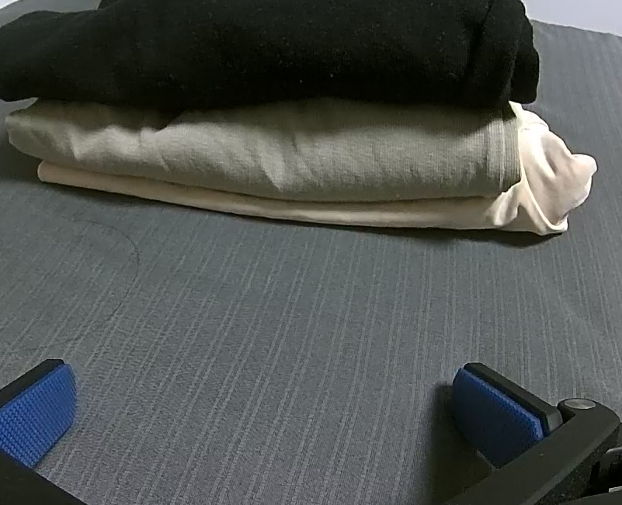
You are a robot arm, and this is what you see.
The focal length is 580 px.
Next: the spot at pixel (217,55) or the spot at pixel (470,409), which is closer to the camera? Between the spot at pixel (217,55) and the spot at pixel (470,409), the one closer to the camera is the spot at pixel (470,409).
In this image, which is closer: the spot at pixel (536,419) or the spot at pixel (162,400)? In the comparison between the spot at pixel (536,419) and the spot at pixel (162,400), the closer to the camera is the spot at pixel (536,419).
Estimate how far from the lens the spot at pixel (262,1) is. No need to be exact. Measured from the camera, the spot at pixel (262,1) is 17 cm away.
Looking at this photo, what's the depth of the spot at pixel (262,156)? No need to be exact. The distance between the camera and the spot at pixel (262,156) comes out to 19 cm.
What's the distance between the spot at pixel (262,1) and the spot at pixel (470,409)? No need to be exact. The 3D distance between the spot at pixel (262,1) and the spot at pixel (470,409) comes to 13 cm.
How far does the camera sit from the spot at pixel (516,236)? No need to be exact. From the lens, the spot at pixel (516,236) is about 20 cm away.
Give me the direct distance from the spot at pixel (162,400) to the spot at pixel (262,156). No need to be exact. Measured point to point, the spot at pixel (162,400) and the spot at pixel (262,156) are 9 cm apart.
